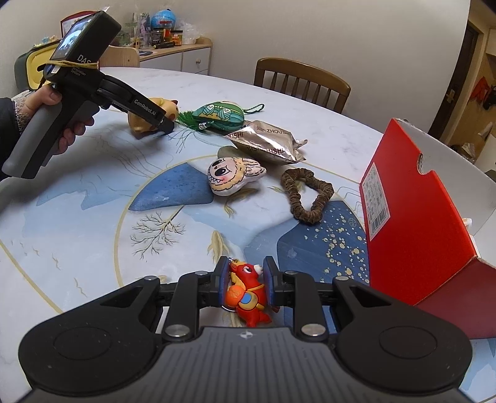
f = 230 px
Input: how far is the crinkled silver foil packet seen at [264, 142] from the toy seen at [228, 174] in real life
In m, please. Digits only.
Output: 0.072
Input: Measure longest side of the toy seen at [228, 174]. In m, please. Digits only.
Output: 0.053
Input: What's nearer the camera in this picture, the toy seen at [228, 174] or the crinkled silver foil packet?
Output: toy
